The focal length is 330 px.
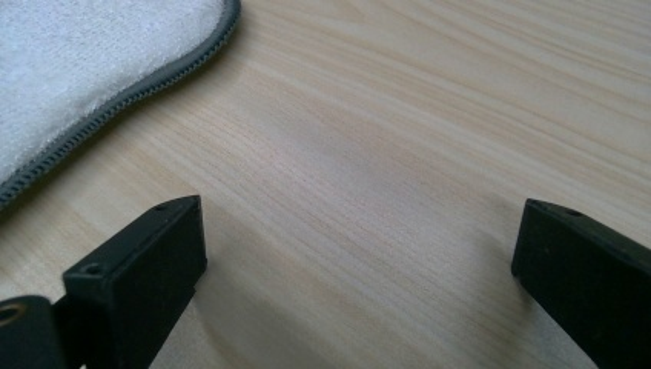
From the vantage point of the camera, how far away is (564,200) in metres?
0.109

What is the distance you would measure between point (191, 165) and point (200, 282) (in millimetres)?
41

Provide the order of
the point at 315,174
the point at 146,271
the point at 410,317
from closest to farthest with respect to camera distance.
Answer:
the point at 146,271, the point at 410,317, the point at 315,174

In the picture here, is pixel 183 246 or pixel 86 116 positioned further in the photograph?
pixel 86 116

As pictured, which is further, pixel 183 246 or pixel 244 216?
pixel 244 216

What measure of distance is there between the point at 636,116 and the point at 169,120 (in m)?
0.175

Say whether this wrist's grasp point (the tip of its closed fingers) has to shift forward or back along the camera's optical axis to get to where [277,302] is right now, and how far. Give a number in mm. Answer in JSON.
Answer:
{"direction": "back", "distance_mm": 17}

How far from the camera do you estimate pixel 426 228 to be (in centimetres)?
10.5

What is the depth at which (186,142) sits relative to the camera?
0.120m

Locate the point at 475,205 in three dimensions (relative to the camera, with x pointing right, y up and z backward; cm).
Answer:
(4.9, -0.7, -10.8)

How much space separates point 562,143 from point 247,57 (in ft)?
0.412

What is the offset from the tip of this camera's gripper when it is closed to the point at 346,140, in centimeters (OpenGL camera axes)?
(-0.1, 2.2, -0.7)

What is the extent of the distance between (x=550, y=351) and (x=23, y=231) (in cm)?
16.1

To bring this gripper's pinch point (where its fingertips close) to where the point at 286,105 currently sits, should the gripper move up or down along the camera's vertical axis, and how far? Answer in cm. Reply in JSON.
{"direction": "up", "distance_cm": 3.7}

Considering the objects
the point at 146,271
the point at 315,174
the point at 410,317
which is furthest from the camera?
the point at 315,174

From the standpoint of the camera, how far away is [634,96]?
0.423ft

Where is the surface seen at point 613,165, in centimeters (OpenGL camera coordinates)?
(10.0, 0.7, -11.5)

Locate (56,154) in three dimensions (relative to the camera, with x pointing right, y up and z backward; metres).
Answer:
(-0.090, 0.010, -0.111)

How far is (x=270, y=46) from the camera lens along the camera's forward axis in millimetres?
142

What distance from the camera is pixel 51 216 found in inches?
4.25

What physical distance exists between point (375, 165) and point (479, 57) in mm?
71

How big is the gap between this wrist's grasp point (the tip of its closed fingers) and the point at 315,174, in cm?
1.6

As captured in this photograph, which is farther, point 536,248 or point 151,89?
point 151,89

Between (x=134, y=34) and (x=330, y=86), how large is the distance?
0.268 feet

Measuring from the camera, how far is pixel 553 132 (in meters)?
0.121

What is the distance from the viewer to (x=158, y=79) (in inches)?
4.63

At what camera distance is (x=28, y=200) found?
0.363ft
